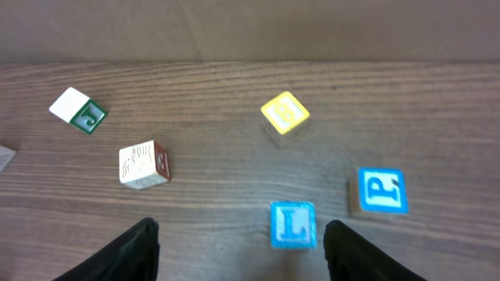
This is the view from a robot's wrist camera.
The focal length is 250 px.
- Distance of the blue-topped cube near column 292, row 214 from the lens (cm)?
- 17.4 centimeters
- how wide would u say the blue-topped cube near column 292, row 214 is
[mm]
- 30 millimeters
